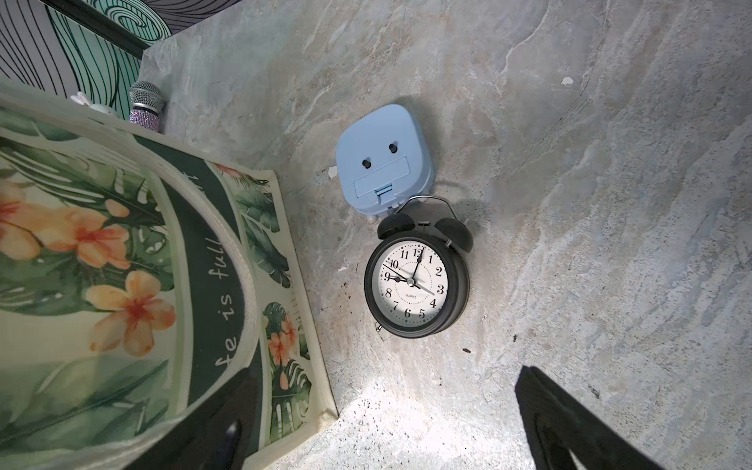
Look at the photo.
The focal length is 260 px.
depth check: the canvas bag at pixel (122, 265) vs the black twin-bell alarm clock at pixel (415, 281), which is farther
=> black twin-bell alarm clock
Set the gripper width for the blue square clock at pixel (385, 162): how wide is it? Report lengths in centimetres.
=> 9.1
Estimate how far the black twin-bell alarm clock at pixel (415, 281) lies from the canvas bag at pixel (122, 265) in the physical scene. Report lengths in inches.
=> 8.0
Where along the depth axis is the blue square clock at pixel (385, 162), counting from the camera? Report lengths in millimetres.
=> 255
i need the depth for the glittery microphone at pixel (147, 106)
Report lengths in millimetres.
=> 491
